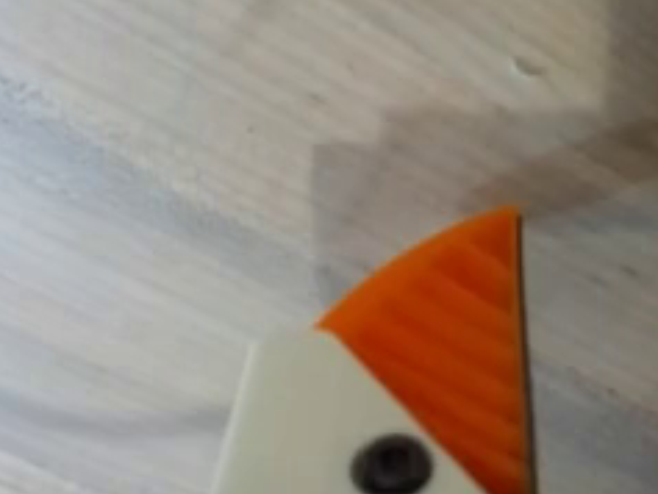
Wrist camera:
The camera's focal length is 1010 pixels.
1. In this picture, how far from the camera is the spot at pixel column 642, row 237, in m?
0.210 m
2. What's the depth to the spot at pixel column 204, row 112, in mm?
212 mm
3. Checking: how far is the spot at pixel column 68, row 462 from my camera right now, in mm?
257 mm
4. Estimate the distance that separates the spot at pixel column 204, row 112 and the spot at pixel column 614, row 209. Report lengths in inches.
3.4 in
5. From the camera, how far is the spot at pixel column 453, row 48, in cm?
19.8 cm
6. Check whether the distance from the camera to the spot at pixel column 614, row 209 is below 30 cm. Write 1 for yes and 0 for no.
1
